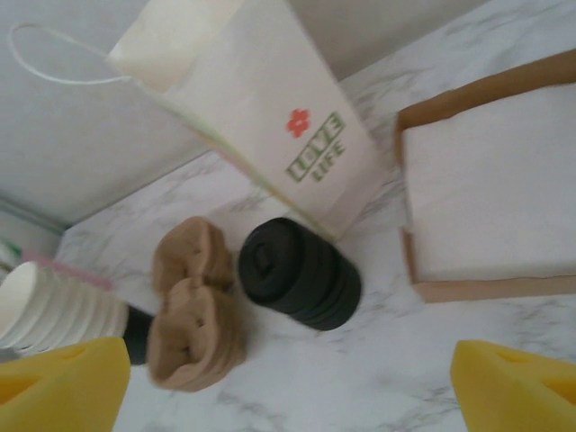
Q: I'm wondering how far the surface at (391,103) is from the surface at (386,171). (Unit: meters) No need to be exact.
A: 0.12 m
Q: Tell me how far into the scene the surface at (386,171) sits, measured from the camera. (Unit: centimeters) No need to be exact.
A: 43 cm
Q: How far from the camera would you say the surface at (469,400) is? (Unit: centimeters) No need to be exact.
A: 9 cm
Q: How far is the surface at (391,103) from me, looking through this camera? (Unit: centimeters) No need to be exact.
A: 49 cm
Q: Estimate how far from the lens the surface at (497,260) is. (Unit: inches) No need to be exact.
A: 12 in
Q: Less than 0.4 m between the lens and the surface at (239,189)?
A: no
